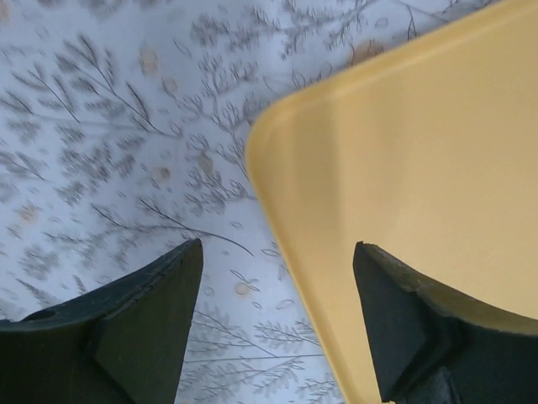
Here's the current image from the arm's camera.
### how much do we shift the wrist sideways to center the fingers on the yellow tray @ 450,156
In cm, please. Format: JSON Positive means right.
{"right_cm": 9.9}

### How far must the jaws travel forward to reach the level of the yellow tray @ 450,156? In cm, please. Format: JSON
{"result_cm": 7.4}

